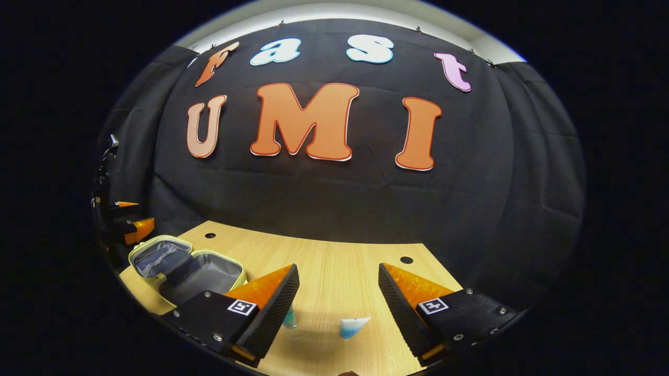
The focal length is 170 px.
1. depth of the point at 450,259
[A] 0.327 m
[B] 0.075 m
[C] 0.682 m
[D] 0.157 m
[C]
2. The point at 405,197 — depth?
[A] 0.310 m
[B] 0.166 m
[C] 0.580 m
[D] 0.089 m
[C]
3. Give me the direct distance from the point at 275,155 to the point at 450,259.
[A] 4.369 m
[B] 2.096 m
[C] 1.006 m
[C]
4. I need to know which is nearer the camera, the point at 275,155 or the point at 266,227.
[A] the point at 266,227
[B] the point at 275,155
[B]
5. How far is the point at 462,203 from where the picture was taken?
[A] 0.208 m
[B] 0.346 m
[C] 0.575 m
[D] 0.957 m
[C]
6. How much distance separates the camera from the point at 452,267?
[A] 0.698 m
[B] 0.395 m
[A]
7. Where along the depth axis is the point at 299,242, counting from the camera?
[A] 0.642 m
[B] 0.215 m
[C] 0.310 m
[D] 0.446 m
[A]
